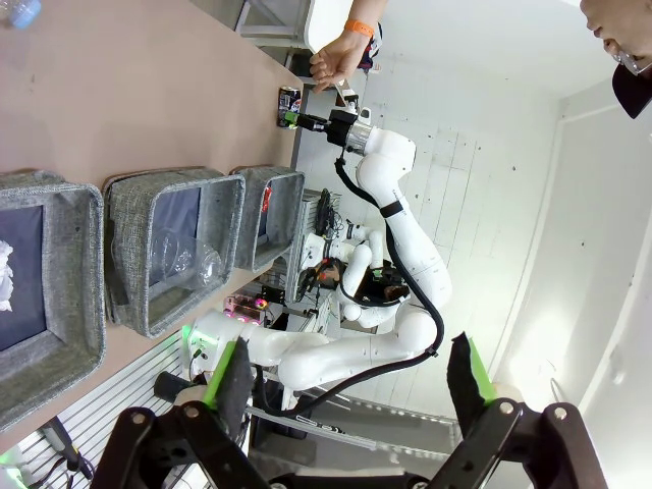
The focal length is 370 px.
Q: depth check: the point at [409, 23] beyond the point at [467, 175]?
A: No.
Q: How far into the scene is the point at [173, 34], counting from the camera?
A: Estimated at 1.5 ft.
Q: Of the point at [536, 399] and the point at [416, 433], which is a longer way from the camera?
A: The farther one is the point at [416, 433].
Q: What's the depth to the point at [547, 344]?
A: About 8.6 ft.
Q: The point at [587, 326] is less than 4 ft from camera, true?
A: No.
